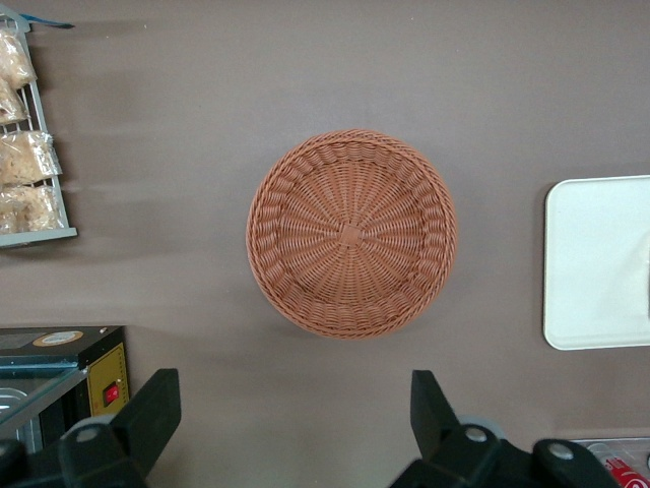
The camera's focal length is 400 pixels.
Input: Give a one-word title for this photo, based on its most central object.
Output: Basket
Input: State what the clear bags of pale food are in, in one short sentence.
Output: The bags are in a grey slatted crate.
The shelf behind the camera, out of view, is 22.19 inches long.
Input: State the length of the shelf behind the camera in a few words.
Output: 22.19 inches
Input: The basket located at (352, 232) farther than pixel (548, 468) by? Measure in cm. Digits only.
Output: 49.8
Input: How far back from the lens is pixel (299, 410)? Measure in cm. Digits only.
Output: 64.2
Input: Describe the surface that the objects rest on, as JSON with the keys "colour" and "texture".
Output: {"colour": "grey", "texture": "smooth"}
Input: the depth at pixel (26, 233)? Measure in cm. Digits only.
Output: 54.0
